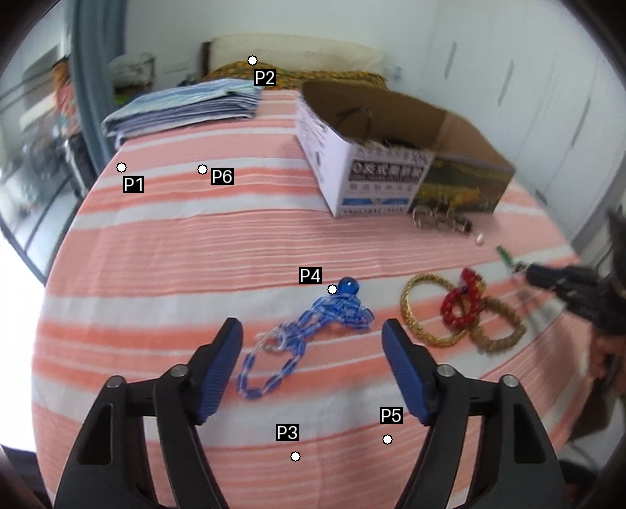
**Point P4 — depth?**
Seen from the camera, point P4 lies at a depth of 7.0 inches.

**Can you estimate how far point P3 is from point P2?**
The actual distance between point P2 and point P3 is close to 86.8 inches.

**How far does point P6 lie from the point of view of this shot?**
The estimated depth of point P6 from the camera is 10.1 inches.

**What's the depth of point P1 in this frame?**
The z-distance from the camera to point P1 is 10.0 inches.

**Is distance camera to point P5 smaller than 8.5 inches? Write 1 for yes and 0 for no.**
1

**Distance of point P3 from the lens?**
Relative to the camera, point P3 sits at a depth of 4.0 inches.

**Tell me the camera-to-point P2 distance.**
In camera coordinates, point P2 has a depth of 56.0 inches.

